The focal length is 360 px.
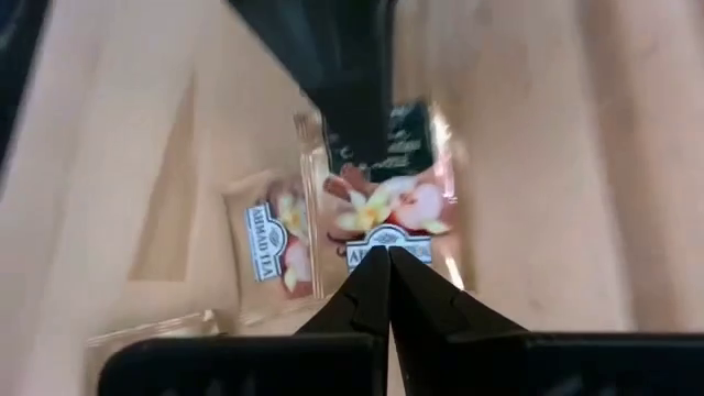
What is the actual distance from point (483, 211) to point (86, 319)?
18.6 cm

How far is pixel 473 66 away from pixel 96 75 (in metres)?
0.209

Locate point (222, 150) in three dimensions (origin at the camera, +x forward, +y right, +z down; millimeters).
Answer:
(173, -66, -23)

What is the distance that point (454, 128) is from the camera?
151 mm

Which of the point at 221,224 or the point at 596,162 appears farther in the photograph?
the point at 221,224

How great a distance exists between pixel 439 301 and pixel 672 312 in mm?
103

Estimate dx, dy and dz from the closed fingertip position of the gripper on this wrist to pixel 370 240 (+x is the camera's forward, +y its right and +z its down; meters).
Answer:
(0.030, -0.006, -0.002)

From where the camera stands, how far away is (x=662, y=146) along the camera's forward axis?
132 millimetres

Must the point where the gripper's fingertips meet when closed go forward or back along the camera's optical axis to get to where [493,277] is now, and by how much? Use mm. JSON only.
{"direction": "forward", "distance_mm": 24}

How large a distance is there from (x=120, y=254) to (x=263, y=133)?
0.090 m

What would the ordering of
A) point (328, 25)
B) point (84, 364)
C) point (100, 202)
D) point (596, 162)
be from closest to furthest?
point (328, 25) → point (596, 162) → point (84, 364) → point (100, 202)

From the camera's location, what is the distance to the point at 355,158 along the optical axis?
0.479ft

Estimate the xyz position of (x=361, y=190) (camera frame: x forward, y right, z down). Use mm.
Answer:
(143, 1, -3)

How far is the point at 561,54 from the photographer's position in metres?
0.149

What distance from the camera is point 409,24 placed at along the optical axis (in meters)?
0.169

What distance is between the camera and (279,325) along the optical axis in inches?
5.70

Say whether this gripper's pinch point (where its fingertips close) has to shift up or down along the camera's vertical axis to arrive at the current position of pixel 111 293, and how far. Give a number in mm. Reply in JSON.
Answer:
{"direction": "down", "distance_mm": 26}

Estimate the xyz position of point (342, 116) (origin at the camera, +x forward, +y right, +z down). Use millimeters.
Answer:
(130, -6, -30)

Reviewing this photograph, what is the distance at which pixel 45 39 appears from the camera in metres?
0.224

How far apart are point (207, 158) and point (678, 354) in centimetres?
17.7

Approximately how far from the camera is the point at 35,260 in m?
0.181

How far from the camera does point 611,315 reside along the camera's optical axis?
12.2 centimetres

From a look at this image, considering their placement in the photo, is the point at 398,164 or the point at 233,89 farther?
the point at 233,89

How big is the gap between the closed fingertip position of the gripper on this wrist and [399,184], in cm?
4.1

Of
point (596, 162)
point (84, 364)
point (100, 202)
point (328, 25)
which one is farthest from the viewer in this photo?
point (100, 202)

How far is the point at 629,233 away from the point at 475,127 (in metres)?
0.068

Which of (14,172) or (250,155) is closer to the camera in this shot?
(250,155)
